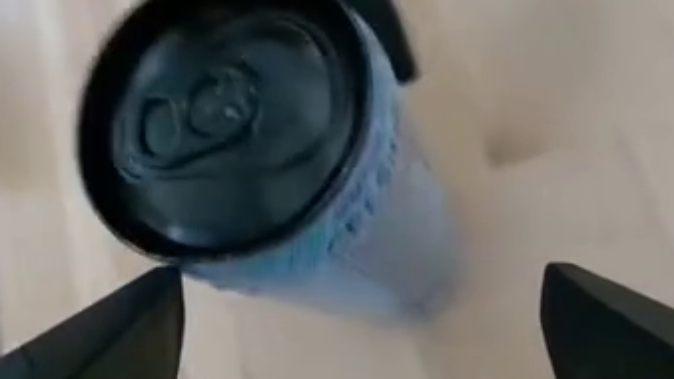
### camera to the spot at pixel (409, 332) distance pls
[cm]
Approximately 24.2 centimetres.

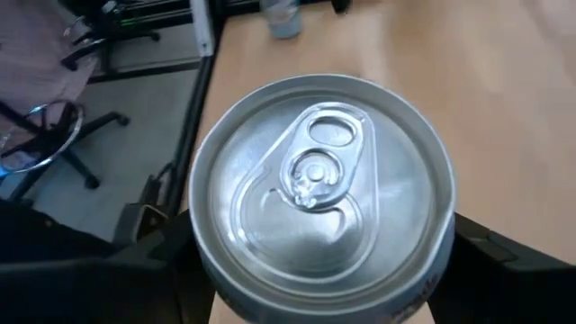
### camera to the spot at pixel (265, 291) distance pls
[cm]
Approximately 6.7 centimetres.

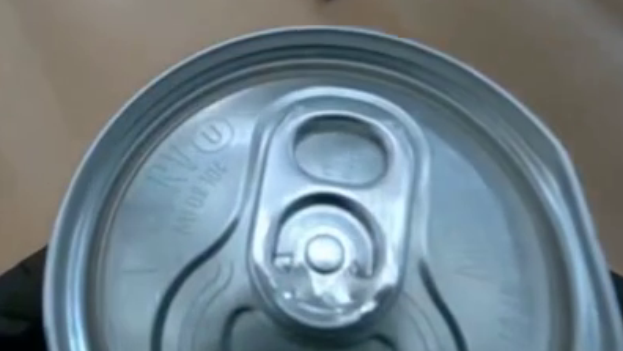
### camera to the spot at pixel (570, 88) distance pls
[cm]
Approximately 35.6 centimetres.

